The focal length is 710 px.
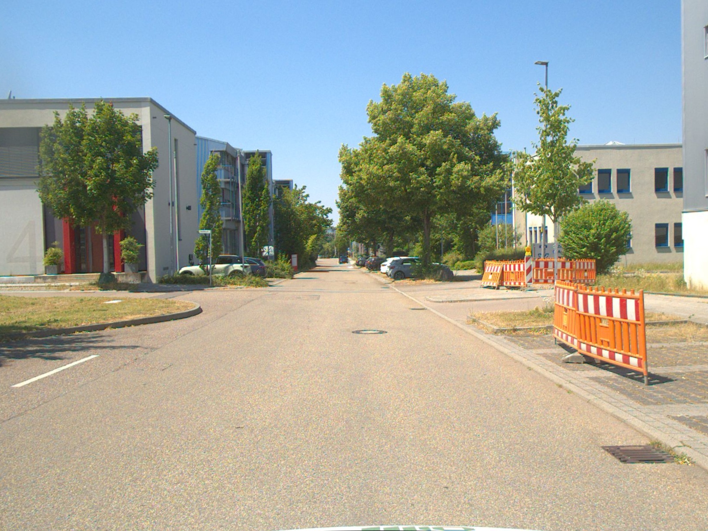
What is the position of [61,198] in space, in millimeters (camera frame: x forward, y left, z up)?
(34084, 13707, 3010)

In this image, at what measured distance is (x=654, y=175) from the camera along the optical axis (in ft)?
150

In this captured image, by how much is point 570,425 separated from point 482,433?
0.88 meters

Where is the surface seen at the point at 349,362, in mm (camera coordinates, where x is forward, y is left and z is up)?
(11259, 61, -1459)

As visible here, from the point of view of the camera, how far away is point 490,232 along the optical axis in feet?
166

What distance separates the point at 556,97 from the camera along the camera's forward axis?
16.8 metres

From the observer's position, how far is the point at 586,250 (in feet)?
109

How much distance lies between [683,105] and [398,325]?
2029 centimetres

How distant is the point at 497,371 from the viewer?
10.1 m

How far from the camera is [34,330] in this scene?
1503cm

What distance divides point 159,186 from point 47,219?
6133 millimetres

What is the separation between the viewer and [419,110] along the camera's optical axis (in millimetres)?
41094

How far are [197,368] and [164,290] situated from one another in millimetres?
25783

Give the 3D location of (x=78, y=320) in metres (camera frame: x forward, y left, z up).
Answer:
(17.40, 6.59, -1.25)

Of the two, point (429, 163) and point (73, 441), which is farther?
point (429, 163)

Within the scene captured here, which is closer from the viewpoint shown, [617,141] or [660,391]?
[660,391]

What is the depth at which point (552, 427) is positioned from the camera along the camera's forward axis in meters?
6.82

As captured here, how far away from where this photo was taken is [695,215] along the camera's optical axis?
29.8 meters

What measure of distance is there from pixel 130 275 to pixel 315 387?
3152cm

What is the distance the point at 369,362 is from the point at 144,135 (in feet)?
104

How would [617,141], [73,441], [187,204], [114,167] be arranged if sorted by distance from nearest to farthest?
[73,441] < [114,167] < [187,204] < [617,141]

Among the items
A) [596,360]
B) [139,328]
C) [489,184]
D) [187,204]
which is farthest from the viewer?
[187,204]

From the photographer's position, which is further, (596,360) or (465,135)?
(465,135)
